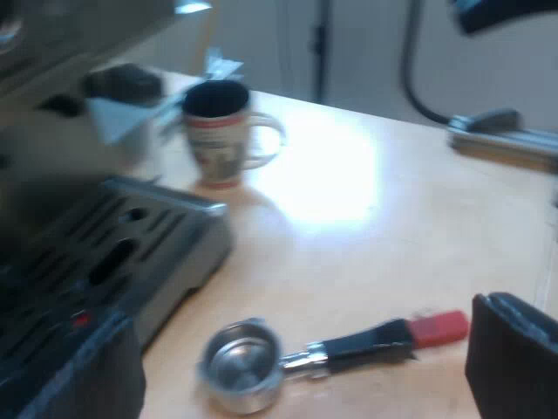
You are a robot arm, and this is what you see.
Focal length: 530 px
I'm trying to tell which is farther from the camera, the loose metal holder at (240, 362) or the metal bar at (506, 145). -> It would be the metal bar.
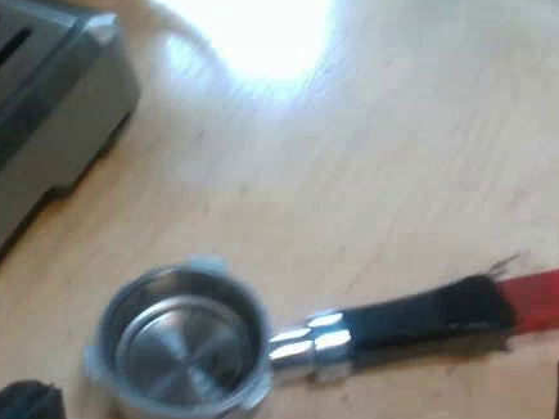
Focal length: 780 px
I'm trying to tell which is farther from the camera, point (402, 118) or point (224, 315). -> It would be point (402, 118).
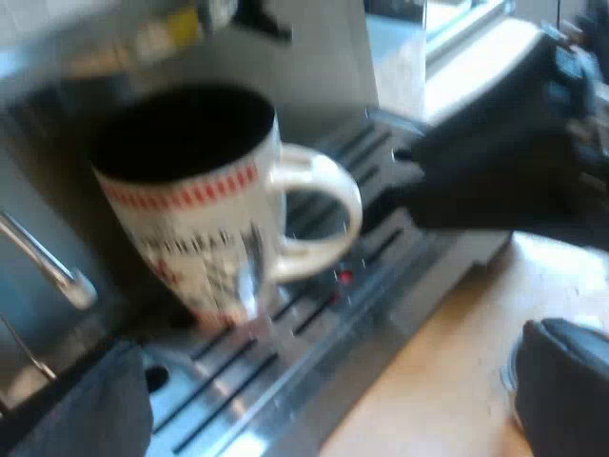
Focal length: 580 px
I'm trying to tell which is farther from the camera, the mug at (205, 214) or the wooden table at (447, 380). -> It would be the wooden table.
